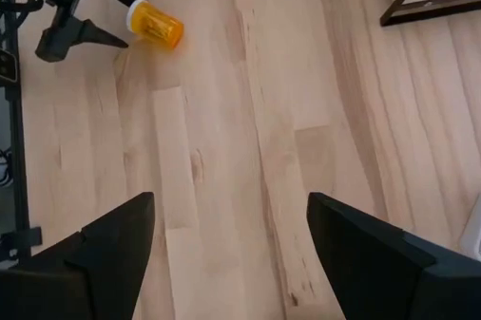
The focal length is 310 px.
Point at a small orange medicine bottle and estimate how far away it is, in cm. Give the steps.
Location: (156, 26)
Edges: (129, 11), (180, 37)
Size in pixels = sqrt((180 - 129)**2 + (37 - 11)**2) = 57 px
Real size ~ 7.4 cm
Depth = focal length * real size / size in pixels = 310 * 7.4 / 57 = 40.2 cm
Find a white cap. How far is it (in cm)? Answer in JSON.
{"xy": [139, 1], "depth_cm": 40.2}
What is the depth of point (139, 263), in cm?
8.8
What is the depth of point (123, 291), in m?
0.076
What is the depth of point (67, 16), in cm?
34.5
